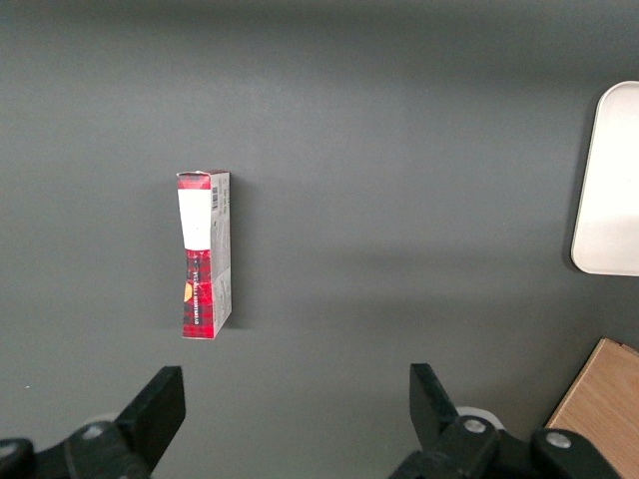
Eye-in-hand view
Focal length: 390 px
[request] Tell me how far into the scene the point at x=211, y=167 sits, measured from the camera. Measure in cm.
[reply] 52.6
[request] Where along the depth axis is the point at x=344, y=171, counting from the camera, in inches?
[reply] 20.7
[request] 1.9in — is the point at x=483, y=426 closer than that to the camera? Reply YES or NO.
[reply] NO
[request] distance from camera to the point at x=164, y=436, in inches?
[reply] 4.9
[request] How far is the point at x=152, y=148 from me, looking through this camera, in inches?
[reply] 20.3
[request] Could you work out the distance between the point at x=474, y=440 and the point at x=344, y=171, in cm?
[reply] 45.9
